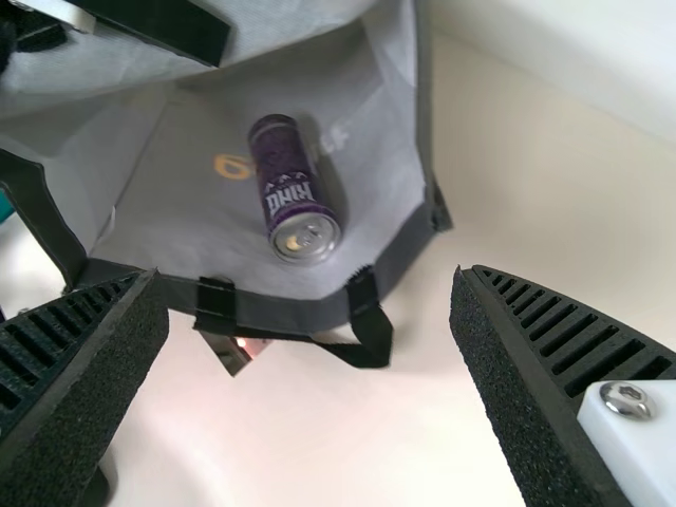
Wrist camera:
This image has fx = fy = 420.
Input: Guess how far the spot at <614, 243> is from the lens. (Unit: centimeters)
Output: 35.3 centimeters
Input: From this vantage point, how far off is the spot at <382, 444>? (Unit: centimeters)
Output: 33.0 centimeters
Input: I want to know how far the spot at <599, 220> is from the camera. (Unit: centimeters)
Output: 36.4 centimeters
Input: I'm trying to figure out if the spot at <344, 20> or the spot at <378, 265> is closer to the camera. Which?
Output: The spot at <344, 20>
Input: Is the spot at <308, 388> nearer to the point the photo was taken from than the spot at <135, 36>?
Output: No
